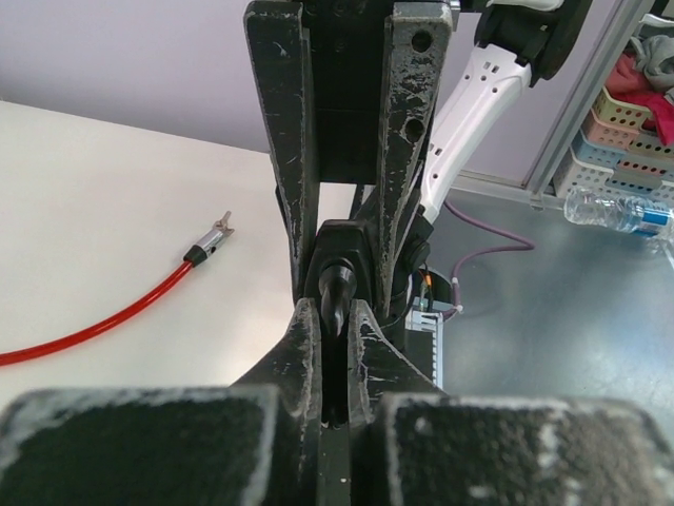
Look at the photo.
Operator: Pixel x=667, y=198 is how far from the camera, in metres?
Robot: 0.727 m
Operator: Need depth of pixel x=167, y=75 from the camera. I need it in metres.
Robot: 0.774 m
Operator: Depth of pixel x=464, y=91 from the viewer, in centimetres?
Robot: 48.3 cm
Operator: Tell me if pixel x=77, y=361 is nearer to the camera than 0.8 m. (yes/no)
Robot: yes
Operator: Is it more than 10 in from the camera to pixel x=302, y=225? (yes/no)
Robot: no
